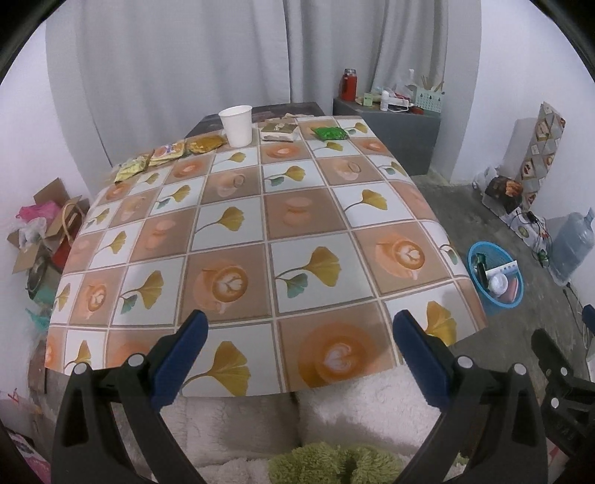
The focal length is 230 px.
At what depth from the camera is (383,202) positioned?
31.0 cm

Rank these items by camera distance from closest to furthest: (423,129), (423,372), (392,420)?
1. (423,372)
2. (392,420)
3. (423,129)

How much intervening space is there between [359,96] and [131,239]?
136.3 cm

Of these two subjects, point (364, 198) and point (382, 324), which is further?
point (364, 198)

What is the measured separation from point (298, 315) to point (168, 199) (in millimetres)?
306

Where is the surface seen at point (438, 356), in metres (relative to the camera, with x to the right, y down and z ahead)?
(0.052, 0.040, 0.065)

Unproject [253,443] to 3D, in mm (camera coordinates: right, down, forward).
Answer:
(-37, 167, 141)

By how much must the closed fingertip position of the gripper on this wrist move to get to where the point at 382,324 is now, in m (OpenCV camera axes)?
(0.079, 0.035, 0.063)

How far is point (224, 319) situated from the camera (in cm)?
20.4

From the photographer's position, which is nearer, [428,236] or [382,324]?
[382,324]

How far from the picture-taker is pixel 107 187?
1.390ft

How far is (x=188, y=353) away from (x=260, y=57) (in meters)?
1.220

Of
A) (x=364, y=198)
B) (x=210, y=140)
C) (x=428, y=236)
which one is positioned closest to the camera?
(x=428, y=236)

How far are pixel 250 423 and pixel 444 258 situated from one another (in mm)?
276

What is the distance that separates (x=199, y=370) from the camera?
0.558ft

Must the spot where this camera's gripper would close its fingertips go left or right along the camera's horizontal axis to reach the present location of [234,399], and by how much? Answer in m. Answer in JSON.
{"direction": "left", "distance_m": 0.053}

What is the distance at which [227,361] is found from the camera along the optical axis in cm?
17.7

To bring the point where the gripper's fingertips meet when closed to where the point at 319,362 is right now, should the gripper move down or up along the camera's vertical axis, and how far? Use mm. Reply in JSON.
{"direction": "down", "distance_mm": 61}

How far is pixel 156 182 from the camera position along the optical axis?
0.397 m

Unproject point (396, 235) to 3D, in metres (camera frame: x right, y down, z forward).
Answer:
(0.125, -0.017, 0.266)

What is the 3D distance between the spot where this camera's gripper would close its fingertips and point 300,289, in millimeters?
94

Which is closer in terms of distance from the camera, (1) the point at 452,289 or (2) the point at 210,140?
(1) the point at 452,289

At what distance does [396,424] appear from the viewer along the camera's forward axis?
5.87 inches

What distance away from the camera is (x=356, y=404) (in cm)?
17.2

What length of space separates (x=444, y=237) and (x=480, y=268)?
432 mm

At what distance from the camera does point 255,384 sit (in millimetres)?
163

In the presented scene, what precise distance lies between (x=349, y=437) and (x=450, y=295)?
0.180m
